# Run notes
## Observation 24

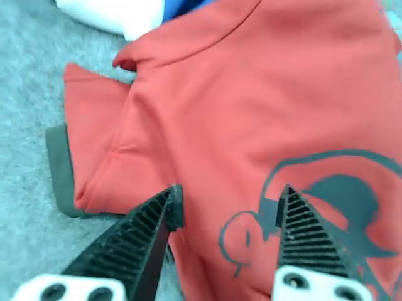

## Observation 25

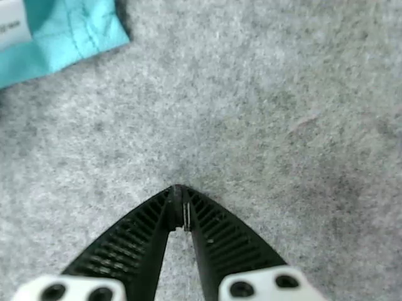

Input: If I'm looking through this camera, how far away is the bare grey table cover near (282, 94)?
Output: 115 mm
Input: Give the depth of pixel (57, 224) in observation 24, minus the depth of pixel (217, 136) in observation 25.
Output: 46 mm
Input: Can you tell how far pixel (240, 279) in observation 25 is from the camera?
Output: 74 mm
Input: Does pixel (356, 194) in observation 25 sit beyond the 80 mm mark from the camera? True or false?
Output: true
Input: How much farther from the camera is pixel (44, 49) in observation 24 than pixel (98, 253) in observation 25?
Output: 107 mm
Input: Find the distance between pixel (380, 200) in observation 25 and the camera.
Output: 124 mm
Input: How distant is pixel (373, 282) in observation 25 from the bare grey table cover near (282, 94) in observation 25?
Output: 98 mm
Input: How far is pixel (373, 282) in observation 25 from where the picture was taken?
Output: 132 mm
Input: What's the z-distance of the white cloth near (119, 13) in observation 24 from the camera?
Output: 195 mm
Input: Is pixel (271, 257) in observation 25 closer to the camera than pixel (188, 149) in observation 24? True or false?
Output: true
